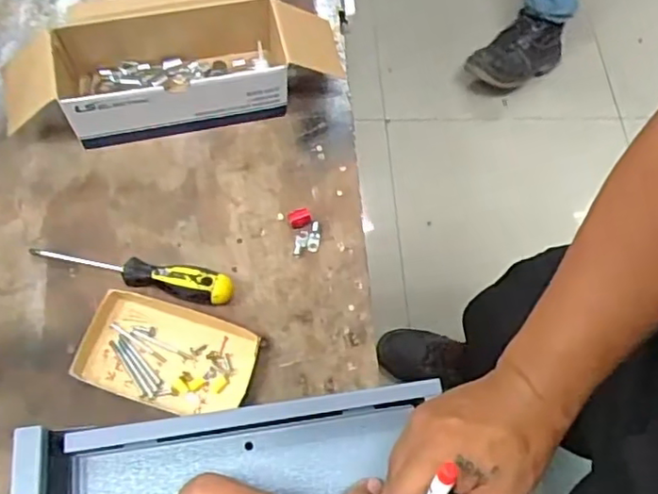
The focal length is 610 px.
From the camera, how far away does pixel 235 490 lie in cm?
39.3

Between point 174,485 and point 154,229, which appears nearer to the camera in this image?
point 174,485

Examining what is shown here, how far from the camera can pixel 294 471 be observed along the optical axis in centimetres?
45.1

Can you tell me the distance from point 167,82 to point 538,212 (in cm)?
96.9

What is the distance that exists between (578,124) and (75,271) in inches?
50.53

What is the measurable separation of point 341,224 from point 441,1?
1326mm

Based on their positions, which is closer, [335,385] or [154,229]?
[335,385]

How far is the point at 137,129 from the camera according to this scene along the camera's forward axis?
0.640 meters

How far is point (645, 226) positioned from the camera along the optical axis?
0.346 meters

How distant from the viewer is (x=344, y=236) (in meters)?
0.624

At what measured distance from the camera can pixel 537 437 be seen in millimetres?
375

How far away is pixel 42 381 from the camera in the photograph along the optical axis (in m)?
0.558

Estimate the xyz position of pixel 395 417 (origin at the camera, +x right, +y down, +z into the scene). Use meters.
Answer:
(0.050, 0.129, 0.464)

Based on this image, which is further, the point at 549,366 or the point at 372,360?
the point at 372,360

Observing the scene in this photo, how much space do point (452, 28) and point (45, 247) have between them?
1445 mm

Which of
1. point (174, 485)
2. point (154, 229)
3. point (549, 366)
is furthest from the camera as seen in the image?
point (154, 229)

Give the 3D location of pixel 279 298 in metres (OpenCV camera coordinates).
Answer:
(-0.048, 0.050, 0.592)

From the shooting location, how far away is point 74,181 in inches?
24.81

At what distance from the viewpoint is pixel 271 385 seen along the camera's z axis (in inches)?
21.99

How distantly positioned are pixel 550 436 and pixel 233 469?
225 mm

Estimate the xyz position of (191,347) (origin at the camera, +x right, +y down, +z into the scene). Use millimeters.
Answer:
(-127, 93, 568)

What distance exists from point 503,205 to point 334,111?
2.672ft

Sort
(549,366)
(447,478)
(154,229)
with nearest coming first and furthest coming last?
(447,478) < (549,366) < (154,229)
